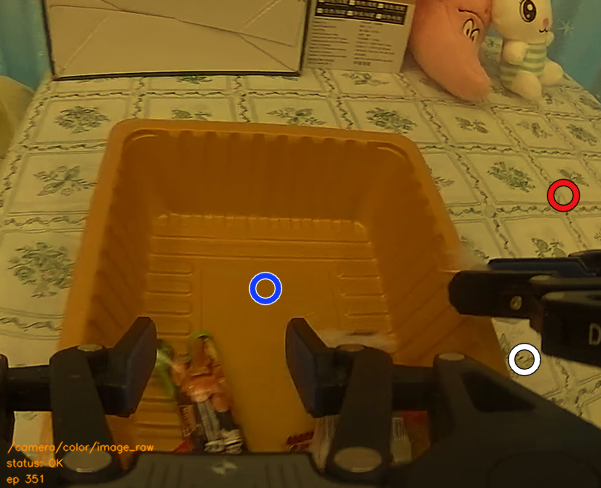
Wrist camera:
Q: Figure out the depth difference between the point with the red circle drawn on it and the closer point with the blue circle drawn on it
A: The point with the red circle drawn on it is 12.4 centimetres farther back.
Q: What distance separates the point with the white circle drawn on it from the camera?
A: About 29.4 centimetres.
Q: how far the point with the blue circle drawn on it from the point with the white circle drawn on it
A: Straight line: 19.0 centimetres.
